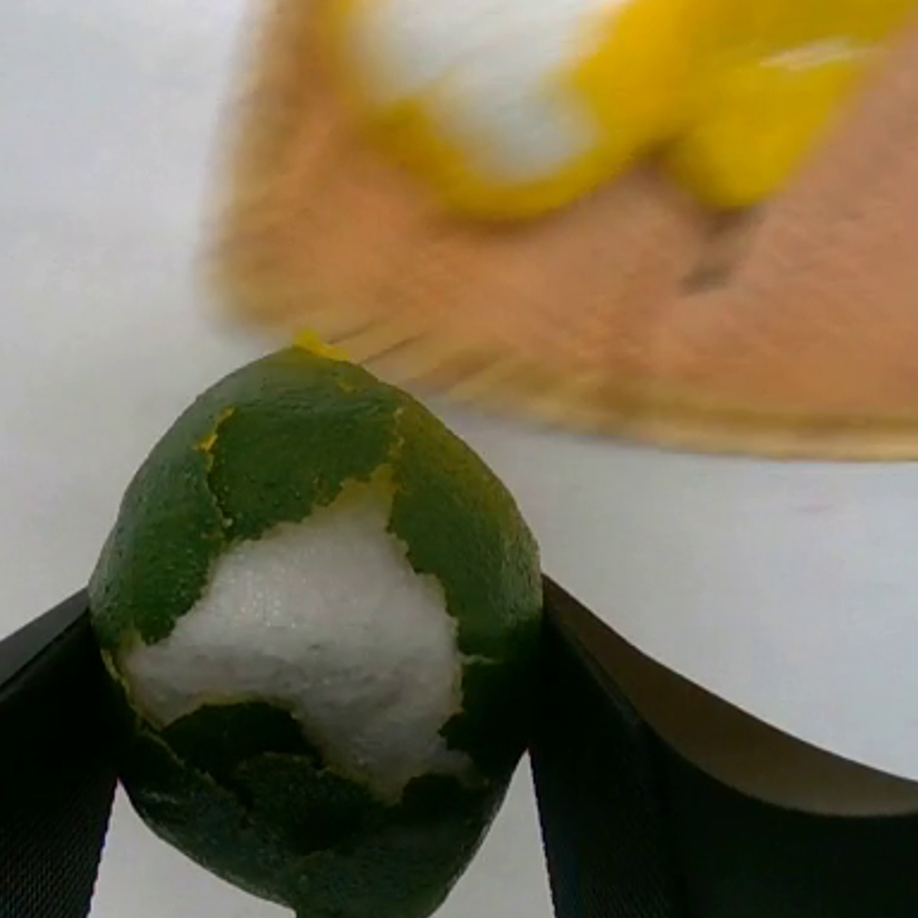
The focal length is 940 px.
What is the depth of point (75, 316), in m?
0.245
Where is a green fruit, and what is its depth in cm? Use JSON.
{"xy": [316, 586], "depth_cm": 10.0}
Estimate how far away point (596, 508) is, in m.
0.257
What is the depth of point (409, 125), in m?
0.189
